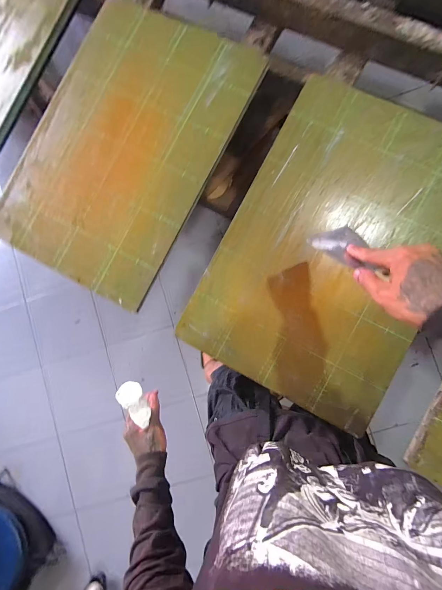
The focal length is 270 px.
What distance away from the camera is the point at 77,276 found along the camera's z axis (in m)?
0.550

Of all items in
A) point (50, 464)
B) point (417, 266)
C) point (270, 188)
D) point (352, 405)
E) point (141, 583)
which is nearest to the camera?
point (417, 266)

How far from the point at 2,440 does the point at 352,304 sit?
1.812 meters

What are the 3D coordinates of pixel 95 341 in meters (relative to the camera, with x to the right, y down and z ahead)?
(-0.683, 0.257, 1.438)

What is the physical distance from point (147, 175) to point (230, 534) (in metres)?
0.600

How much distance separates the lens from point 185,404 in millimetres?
1368

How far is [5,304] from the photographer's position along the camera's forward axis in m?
1.445

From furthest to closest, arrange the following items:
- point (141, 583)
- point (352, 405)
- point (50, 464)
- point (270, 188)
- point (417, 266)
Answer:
point (50, 464) → point (270, 188) → point (352, 405) → point (141, 583) → point (417, 266)

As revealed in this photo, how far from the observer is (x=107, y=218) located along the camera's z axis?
56.5 centimetres

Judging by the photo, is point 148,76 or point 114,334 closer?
point 148,76

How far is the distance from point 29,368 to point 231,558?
1582 millimetres

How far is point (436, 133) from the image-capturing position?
53.2 centimetres

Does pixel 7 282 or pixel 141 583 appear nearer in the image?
pixel 141 583

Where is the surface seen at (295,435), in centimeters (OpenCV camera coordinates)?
(13.5, 25.7, 48.6)

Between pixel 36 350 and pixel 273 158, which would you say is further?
pixel 36 350

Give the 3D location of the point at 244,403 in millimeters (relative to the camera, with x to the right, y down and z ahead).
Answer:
(51, 244, 599)

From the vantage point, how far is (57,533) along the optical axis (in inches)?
52.17

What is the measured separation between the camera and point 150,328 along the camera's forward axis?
141.5 cm

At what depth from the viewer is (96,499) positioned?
1369 millimetres

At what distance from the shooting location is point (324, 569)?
0.211 meters

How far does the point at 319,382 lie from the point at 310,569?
32.0 cm

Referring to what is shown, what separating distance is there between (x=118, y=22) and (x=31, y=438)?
5.754 ft

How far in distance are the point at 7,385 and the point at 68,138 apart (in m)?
1.460
